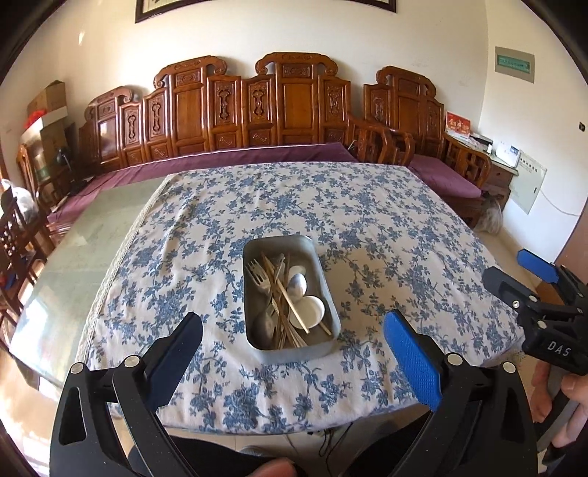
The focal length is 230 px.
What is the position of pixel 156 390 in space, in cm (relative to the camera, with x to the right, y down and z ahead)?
(-5.2, 5.3, 6.2)

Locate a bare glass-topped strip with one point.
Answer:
[85, 235]

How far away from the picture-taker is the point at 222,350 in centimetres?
29.5

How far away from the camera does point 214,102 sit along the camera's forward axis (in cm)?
114.9

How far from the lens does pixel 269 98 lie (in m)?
1.185

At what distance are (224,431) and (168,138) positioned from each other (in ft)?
5.212

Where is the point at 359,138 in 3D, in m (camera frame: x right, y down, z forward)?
(0.377, -0.639, 1.154)

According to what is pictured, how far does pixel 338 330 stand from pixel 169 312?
0.280 metres

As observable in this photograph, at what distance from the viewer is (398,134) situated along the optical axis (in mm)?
933

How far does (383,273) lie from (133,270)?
52.4cm

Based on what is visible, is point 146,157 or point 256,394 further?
point 146,157

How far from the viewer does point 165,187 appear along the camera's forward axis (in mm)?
676

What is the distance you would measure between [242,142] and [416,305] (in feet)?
4.420

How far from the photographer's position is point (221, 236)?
0.487 m

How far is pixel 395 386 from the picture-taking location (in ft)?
0.835

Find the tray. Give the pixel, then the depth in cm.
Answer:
(290,354), 26.3 cm

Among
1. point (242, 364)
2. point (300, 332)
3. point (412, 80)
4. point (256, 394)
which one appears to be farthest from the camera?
point (412, 80)

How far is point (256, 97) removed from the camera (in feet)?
3.855

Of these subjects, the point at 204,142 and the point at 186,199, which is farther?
the point at 204,142
